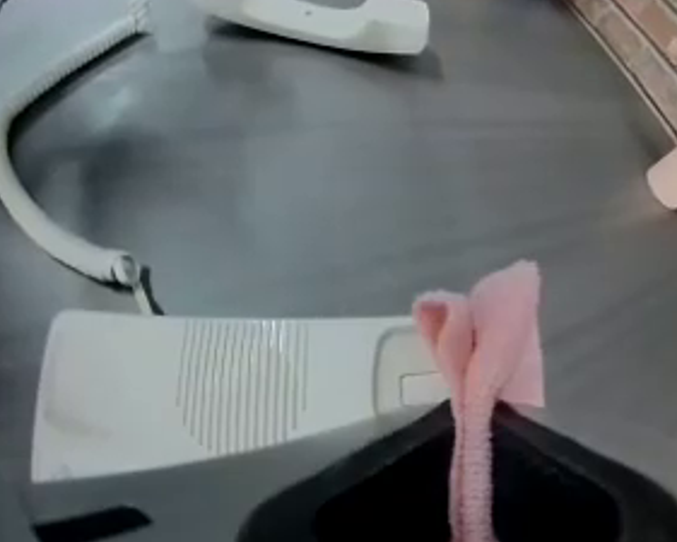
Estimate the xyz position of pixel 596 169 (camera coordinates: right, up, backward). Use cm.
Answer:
(24.4, 9.7, -27.9)

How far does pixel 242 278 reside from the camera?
0.204m

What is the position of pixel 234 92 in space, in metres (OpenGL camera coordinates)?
(-0.079, 0.122, -0.251)

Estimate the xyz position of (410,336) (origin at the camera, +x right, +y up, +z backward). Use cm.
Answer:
(2.7, -2.6, -14.0)

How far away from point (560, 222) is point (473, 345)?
20.0cm

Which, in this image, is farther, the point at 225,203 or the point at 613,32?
the point at 613,32

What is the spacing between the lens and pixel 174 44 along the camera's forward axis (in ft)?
0.857

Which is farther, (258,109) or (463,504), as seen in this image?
(258,109)

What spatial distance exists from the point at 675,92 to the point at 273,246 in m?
0.554

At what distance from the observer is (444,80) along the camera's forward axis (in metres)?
0.290

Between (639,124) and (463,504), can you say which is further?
(639,124)

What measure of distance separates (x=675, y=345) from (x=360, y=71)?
0.358m

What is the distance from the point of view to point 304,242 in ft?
0.707

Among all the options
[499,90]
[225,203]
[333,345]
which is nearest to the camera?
[333,345]

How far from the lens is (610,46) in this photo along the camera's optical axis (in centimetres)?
39.5

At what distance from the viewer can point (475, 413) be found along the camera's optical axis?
0.097m

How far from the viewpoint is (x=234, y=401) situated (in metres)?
0.139

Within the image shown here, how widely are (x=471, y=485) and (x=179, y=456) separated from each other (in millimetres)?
103

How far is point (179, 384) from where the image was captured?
0.144m

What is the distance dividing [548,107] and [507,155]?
0.111 metres

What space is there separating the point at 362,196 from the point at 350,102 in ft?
0.280

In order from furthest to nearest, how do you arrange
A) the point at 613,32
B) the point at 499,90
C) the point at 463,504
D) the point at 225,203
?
the point at 613,32 > the point at 499,90 > the point at 225,203 > the point at 463,504

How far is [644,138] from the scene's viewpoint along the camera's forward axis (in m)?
0.321
